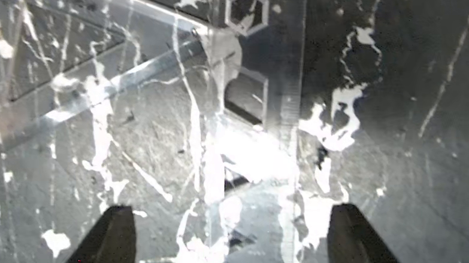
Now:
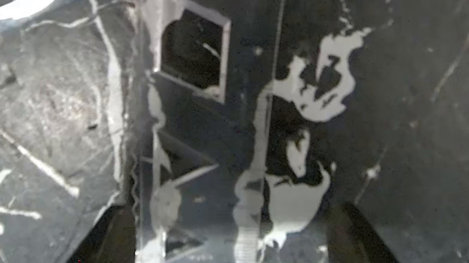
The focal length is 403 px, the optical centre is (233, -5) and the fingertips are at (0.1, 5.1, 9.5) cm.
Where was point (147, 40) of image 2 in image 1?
[215, 92]
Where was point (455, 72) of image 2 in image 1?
[434, 115]
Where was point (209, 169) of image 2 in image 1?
[260, 184]
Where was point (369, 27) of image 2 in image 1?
[366, 82]
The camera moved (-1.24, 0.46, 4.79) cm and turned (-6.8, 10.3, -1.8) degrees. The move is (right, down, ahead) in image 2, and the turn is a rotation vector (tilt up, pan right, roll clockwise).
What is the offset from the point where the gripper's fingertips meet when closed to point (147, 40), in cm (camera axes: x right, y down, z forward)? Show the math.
Match in image 1: (215, 92)
Lens distortion: small
Without the rotation = (215, 92) rotated by (6.8, -10.3, 1.8) degrees = (140, 42)
Parallax in x = 140 - 147 = -7 px, too small to triangulate
Depth ~ 9.2 cm
Right of the camera = (x - centre x) * depth / focal length = (147 - 233) * 9.2 / 403 = -2.0 cm
Down from the camera = (y - centre y) * depth / focal length = (40 - (-5)) * 9.2 / 403 = 1.0 cm
Offset = (right, down, depth) - fingertips = (-2.0, 1.0, 9.2) - (0.1, 5.1, 9.5) = (-2.1, -4.1, -0.3) cm
Would the fingertips close on that exact spot? no
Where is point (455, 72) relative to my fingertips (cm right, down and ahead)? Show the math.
Match in image 1: (434, 115)
Lens distortion: small
Without the rotation = (434, 115) rotated by (6.8, -10.3, 1.8) degrees = (343, 63)
Parallax in x = 343 - 455 = -112 px
Pixels from centre = 343 - 233 = 110 px
Depth = (focal length * move right - pixels from centre * move ahead) / parallax = (403 * (-1.24) - 110 * 4.79) / (-112) = (-499.72 - 526.9) / (-112) = -1026.62 / (-112) = 9.2 cm
Right of the camera ~ 5.1 cm
Down from the camera ~ 1.6 cm
Offset = (right, down, depth) - fingertips = (5.1, 1.6, 9.2) - (0.1, 5.1, 9.5) = (5.0, -3.5, -0.3) cm
Would the fingertips close on that exact spot? no
